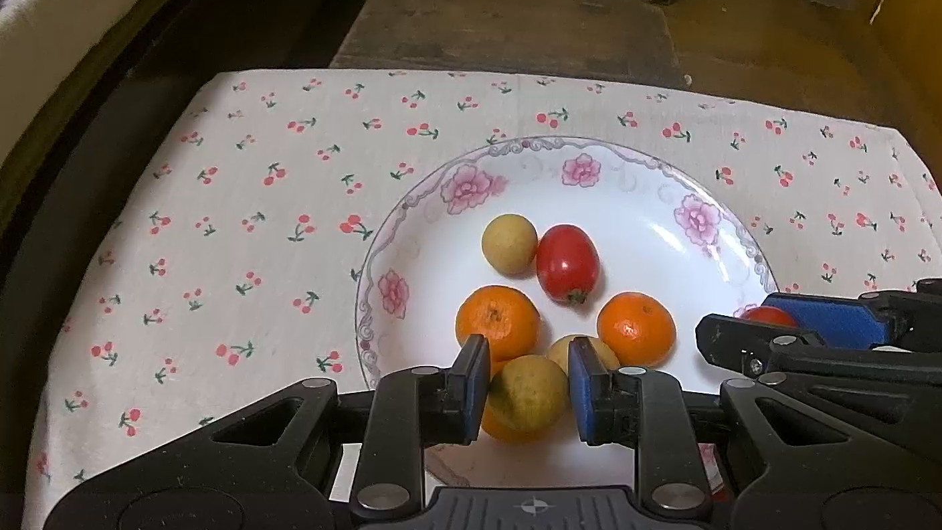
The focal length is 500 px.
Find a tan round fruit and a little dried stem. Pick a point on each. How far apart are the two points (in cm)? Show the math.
Tan round fruit: pixel (510, 245), depth ≈ 22.3 cm
Little dried stem: pixel (575, 296), depth ≈ 21.7 cm
Difference in the image plane ≈ 3.6 cm
Depth difference = 22.3 - 21.7 = 0.6 cm
Total distance = √(difference in the image plane² + depth difference²) = √(3.6² + 0.6²) = 3.6 cm
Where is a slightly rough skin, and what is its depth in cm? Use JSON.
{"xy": [527, 401], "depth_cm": 16.1}
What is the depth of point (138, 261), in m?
0.214
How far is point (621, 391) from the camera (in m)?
0.111
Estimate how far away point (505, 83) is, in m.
0.320
